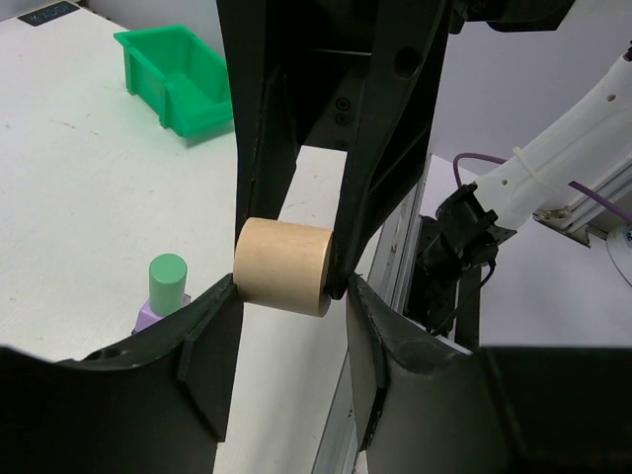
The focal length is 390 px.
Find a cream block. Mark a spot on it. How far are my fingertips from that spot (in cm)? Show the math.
Where the fingertips would meet: pixel (294, 284), depth ≈ 14.9 cm
Cream block: pixel (281, 267), depth ≈ 12.5 cm
Ahead = object depth - fingertip depth = 12.5 - 14.9 = -2.4 cm
Right of the fingertips ≈ -0.3 cm
Down from the fingertips ≈ -0.8 cm
Distance = √(ahead² + right² + down²) = √((-2.4)² + (-0.3)² + (-0.8)²) = 2.5 cm
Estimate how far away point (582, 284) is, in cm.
67.4
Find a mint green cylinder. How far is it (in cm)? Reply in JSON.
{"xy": [168, 279], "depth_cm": 30.7}
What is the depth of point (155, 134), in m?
0.58
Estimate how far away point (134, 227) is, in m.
0.47
